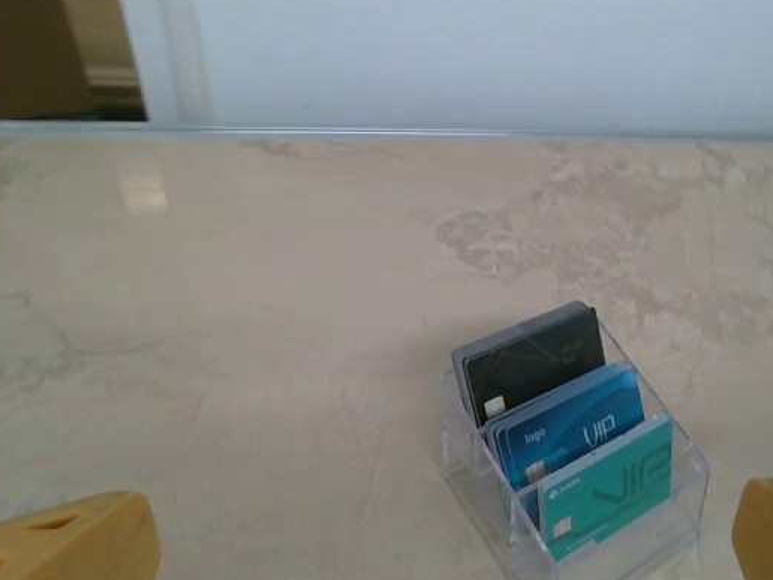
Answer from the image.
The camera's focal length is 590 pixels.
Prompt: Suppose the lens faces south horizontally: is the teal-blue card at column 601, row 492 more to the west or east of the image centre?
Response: west

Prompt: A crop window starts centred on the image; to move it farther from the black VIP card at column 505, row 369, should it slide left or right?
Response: left

